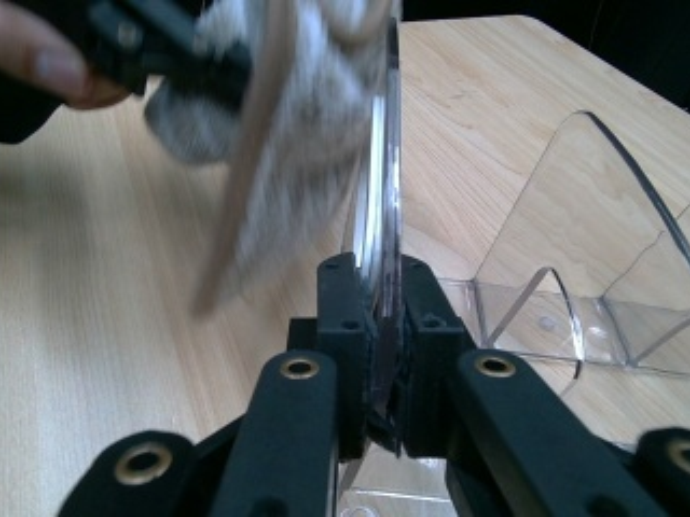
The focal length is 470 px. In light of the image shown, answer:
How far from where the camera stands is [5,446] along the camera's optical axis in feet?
0.605

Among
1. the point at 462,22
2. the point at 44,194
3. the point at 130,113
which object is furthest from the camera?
the point at 462,22

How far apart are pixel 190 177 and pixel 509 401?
28.5 cm

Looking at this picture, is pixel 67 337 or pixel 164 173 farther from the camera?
pixel 164 173

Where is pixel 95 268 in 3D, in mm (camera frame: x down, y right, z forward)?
(5, -135, 249)

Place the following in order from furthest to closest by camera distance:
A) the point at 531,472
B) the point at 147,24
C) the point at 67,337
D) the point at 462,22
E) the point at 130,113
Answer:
the point at 462,22 → the point at 130,113 → the point at 67,337 → the point at 147,24 → the point at 531,472

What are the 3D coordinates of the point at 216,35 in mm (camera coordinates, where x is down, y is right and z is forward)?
(-74, -43, 154)

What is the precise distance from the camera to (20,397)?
19.8 centimetres

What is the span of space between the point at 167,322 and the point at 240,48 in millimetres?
140

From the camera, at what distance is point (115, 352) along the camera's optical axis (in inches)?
8.62

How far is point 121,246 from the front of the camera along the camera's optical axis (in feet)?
0.859

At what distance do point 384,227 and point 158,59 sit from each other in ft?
0.338

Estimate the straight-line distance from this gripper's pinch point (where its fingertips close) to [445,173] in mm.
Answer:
257

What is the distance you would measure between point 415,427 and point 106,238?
0.241m

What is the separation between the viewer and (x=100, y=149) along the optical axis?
0.314 meters

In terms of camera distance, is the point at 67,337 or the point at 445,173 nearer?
the point at 67,337

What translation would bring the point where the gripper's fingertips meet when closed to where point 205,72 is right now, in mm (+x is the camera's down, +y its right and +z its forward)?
(-69, -52, 42)

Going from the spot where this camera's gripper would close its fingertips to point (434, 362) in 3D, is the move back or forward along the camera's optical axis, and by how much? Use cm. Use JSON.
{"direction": "back", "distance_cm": 3.6}

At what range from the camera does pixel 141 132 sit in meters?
0.332

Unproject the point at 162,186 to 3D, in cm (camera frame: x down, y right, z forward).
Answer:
(-4.7, -11.8, 29.9)

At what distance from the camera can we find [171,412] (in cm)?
20.4

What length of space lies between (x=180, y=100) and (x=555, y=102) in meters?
0.398

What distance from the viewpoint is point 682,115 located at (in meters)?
0.469

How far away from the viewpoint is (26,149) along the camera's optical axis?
0.999ft

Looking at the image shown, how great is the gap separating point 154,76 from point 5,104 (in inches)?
4.03

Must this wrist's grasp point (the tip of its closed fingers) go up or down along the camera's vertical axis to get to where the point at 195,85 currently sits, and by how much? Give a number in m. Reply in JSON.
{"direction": "up", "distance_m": 0.066}

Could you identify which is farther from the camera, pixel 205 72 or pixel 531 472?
pixel 205 72
